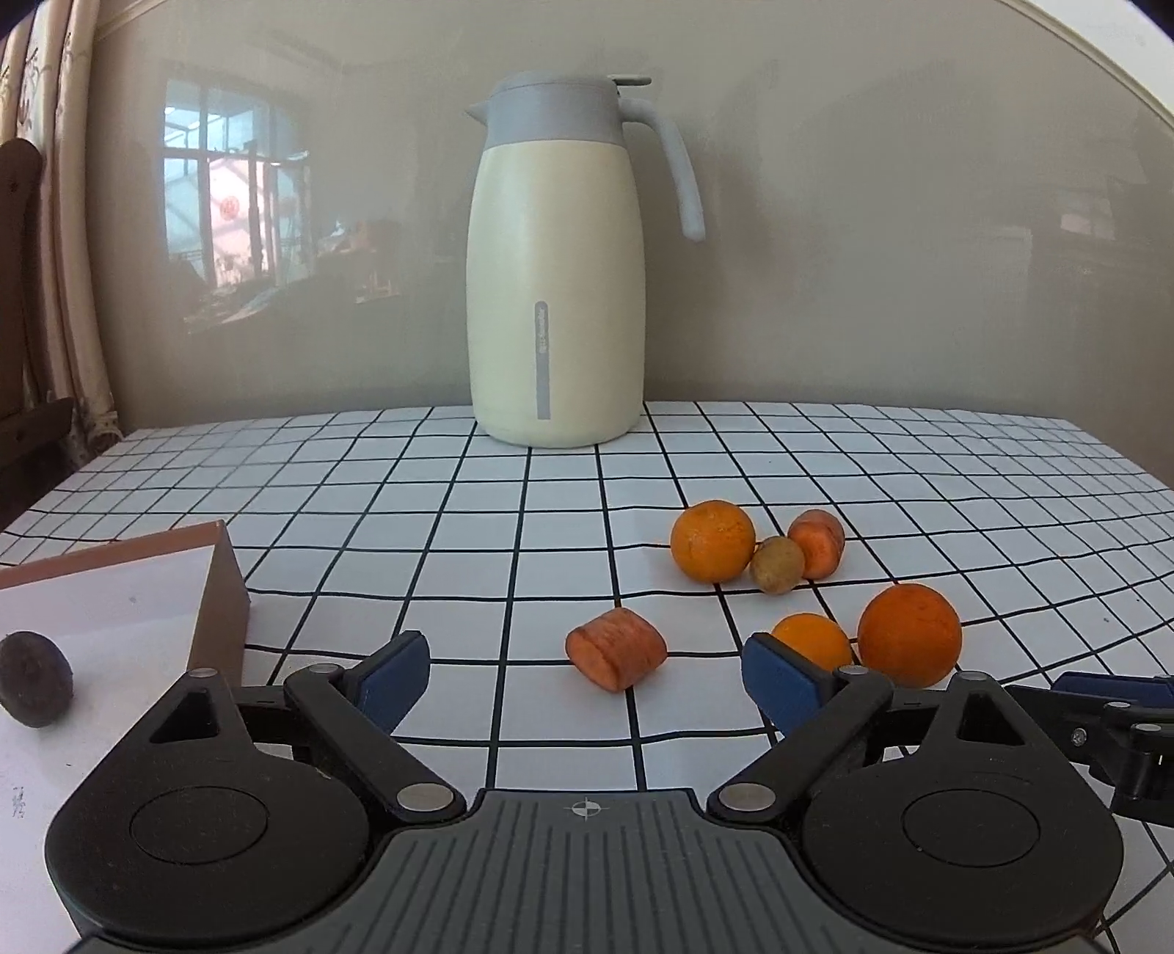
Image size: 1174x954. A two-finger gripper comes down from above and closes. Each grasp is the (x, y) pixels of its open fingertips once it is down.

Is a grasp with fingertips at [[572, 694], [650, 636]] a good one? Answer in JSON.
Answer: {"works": true}

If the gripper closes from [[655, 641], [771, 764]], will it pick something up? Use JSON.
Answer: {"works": false, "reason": "slips"}

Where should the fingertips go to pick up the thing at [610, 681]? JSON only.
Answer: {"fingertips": [[536, 660], [692, 666]]}

